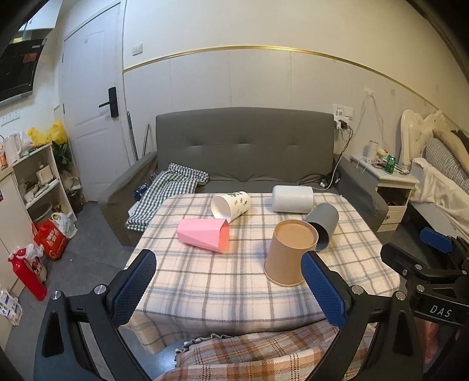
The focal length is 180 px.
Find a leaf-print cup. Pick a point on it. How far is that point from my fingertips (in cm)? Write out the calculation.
Where the fingertips would meet: pixel (227, 247), depth: about 13.1 cm
Leaf-print cup: pixel (230, 205), depth: about 39.9 cm
Ahead = object depth - fingertip depth = 39.9 - 13.1 = 26.8 cm
Right of the fingertips: about 0.6 cm
Down from the fingertips: about -2.5 cm
Total distance = sqrt(ahead^2 + right^2 + down^2) = sqrt(26.8^2 + 0.6^2 + (-2.5)^2) = 26.9 cm
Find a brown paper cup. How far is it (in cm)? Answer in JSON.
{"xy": [289, 253], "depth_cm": 24.5}
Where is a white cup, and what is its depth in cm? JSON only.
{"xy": [292, 199], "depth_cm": 42.5}
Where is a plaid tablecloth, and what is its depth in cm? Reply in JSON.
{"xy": [205, 278], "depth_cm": 29.7}
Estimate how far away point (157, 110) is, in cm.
108.6
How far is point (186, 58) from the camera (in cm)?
88.4
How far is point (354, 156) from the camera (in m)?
1.066
